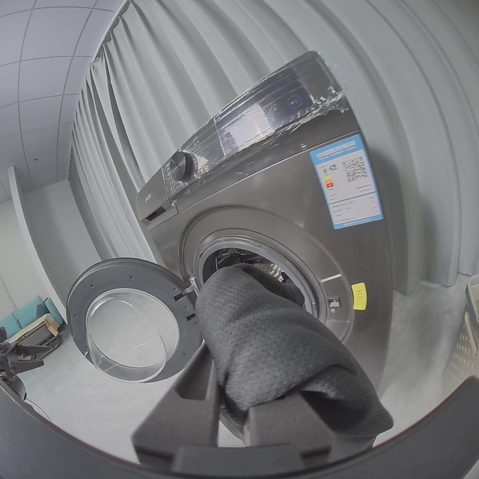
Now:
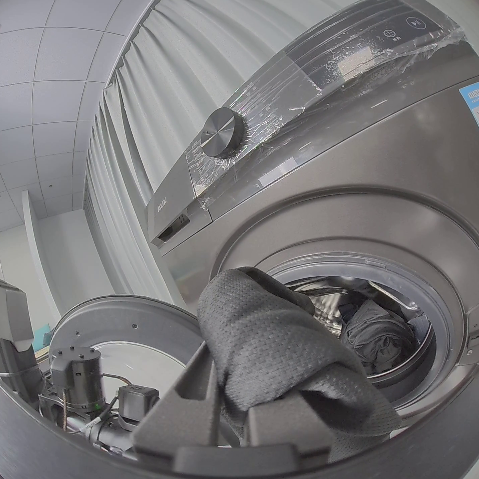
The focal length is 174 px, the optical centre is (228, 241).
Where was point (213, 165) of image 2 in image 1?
[177, 183]
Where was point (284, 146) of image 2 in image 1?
[211, 180]
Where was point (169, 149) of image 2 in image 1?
[154, 130]
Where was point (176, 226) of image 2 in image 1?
[157, 213]
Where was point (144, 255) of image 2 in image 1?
[131, 226]
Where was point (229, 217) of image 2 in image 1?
[187, 212]
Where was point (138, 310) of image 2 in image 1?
[133, 267]
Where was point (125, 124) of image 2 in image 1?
[112, 101]
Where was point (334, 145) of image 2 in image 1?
[232, 183]
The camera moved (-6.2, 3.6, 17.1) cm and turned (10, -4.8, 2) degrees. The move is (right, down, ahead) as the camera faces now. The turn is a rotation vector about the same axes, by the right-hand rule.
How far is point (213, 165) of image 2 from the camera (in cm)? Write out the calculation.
Match in image 1: (177, 183)
Lens distortion: small
With the camera's turn undone = (177, 183) rotated by (-10, 4.8, -2) degrees = (193, 217)
Parallax in y = 217 − 165 = 52 px
Pixels from centre = 217 − 241 = -24 px
Depth = (focal length × move down − pixels from centre × move ahead) ÷ parallax = (174 × 3.6 − (-24) × 17.1) ÷ 52 = (626.4 − (-410.4)) ÷ 52 = 1036.8 ÷ 52 = 19.9 cm
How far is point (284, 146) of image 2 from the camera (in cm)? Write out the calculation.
Match in image 1: (211, 180)
Lens distortion: too large to triangulate
Depth ≈ 15.1 cm
